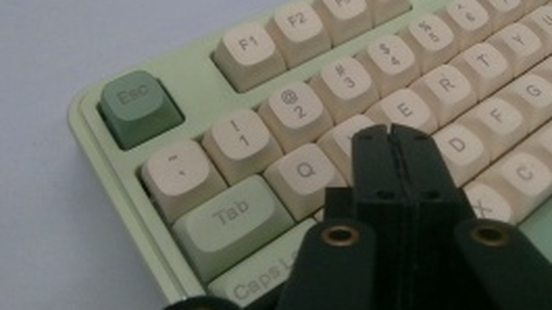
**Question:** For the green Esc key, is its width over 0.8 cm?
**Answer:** yes

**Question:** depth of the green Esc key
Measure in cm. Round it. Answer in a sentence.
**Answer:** The depth is 13 cm.

